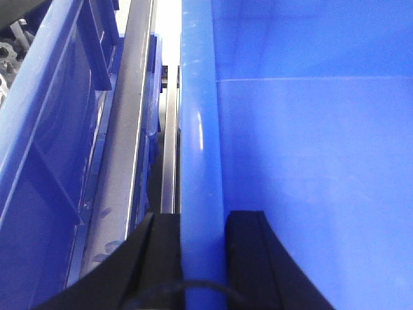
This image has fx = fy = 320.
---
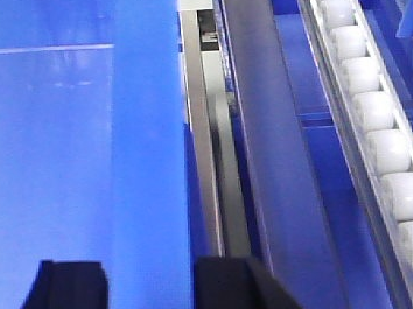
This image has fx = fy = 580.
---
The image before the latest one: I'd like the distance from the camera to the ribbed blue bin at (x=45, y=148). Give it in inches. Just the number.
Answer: 8.3
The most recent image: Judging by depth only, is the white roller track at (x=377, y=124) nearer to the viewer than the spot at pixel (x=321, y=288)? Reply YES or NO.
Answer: NO
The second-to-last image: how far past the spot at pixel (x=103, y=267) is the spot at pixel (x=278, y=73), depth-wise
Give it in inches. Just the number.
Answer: 9.8
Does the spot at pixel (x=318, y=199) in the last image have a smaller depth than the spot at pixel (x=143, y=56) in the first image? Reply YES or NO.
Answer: YES
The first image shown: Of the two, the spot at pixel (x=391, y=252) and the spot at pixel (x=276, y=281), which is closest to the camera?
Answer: spot at pixel (x=276, y=281)
